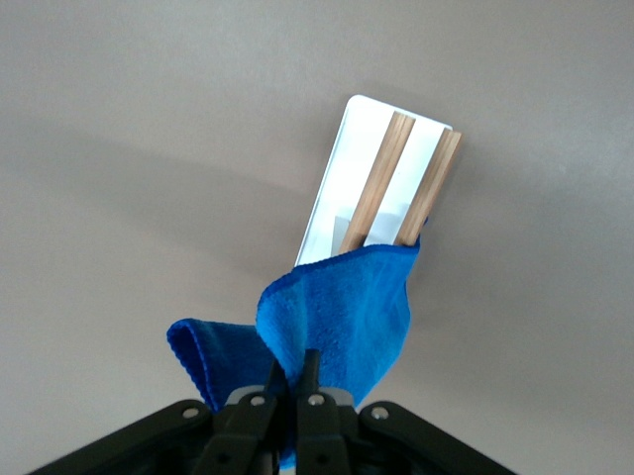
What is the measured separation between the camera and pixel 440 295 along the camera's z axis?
428 mm

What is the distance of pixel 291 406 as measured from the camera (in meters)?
0.13

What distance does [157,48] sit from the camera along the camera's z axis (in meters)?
0.36

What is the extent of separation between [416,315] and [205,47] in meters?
0.35

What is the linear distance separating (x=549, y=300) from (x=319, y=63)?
0.35m

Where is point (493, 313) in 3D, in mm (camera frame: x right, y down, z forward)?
(196, 81, 431)

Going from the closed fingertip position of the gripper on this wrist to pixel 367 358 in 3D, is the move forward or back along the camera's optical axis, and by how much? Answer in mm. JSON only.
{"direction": "forward", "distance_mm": 68}

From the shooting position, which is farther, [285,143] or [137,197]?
[137,197]

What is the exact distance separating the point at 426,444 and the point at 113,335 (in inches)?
18.81

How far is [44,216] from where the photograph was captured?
1.393 ft

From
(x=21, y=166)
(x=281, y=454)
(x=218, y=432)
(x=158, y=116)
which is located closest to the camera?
(x=218, y=432)

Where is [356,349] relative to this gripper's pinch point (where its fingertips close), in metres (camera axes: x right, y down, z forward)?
(0.031, -0.001, 0.054)

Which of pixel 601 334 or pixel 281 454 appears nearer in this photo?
pixel 281 454

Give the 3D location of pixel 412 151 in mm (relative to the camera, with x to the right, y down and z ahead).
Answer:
(90, -87, 372)

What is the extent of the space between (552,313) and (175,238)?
0.43m

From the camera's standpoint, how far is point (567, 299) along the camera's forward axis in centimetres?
42.0

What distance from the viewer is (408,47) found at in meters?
0.35

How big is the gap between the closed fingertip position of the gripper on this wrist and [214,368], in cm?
3.9

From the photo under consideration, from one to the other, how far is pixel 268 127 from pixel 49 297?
342 millimetres

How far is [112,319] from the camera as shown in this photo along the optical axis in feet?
1.53

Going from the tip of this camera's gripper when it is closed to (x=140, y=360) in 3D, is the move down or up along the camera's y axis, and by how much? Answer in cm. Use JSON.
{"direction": "down", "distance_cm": 8.9}

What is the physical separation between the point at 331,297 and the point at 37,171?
38.7cm

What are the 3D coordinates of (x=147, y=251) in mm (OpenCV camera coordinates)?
(-195, 11, 432)

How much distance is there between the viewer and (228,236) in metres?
0.42

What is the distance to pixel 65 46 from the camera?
1.191 feet

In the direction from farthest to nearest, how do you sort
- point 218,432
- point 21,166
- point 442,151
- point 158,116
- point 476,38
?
point 21,166, point 158,116, point 476,38, point 442,151, point 218,432

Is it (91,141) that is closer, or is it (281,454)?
(281,454)
